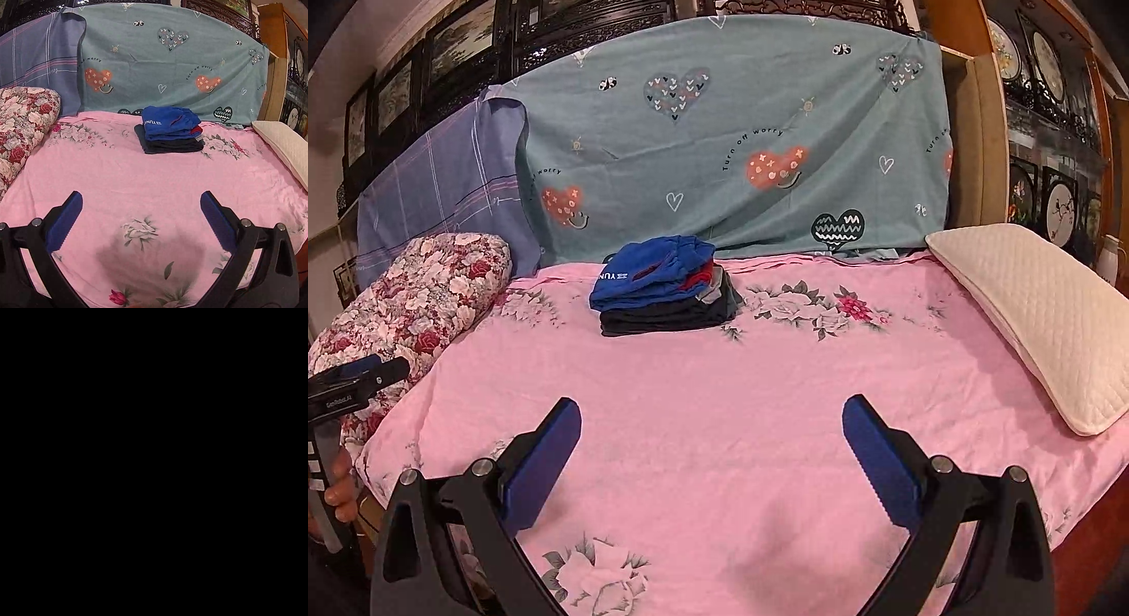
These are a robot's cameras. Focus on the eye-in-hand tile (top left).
distance from camera to the teal heart-print sheet at pixel [171, 63] - 64.3 centimeters.
the pink floral bed sheet at pixel [131, 182] depth value - 39.8 centimeters.
the spot at pixel [170, 226] distance from viewpoint - 29.0 centimeters.
viewer distance to the spot at pixel [106, 151] - 49.8 centimeters.
